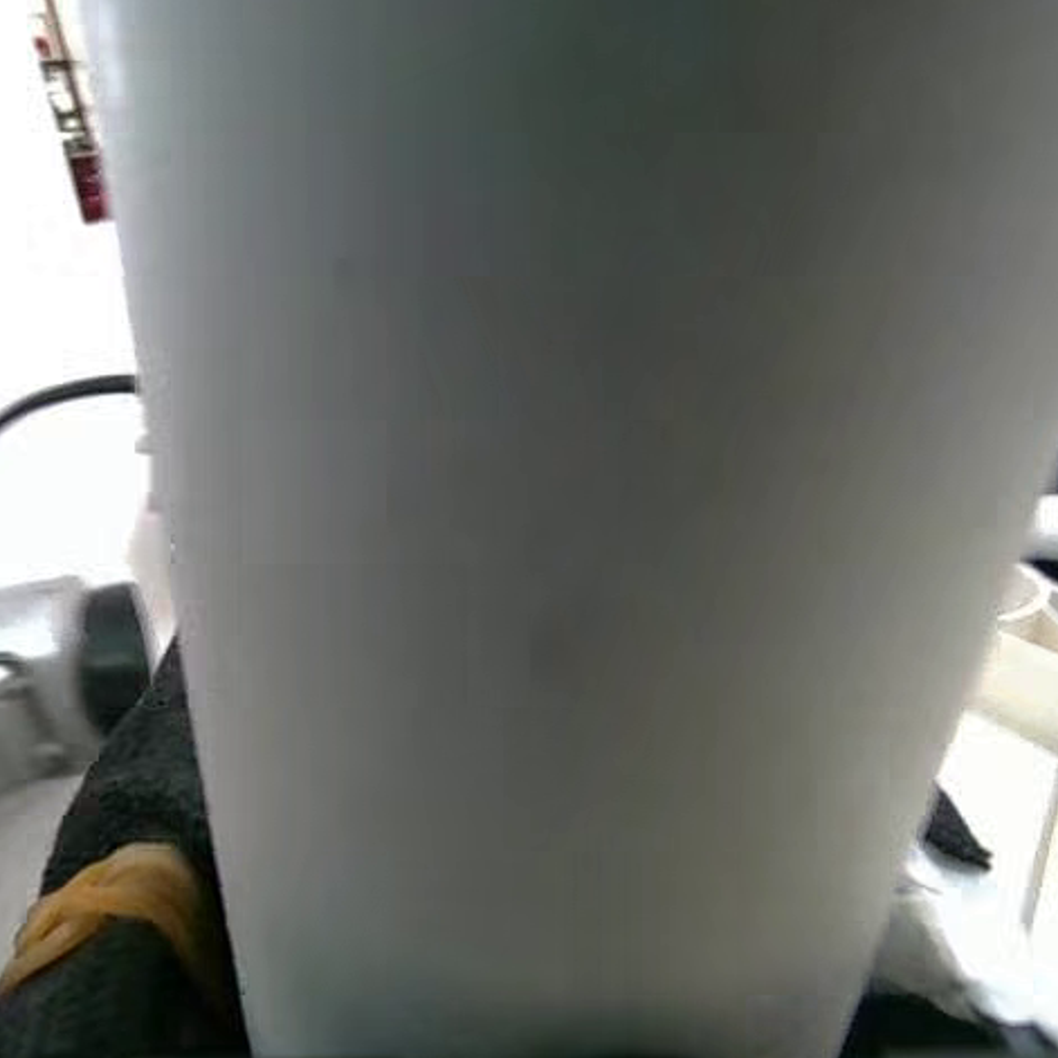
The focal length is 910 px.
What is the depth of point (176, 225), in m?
0.048
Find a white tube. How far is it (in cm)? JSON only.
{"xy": [618, 347], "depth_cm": 4.3}
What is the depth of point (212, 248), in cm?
4.8
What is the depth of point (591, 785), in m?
0.052
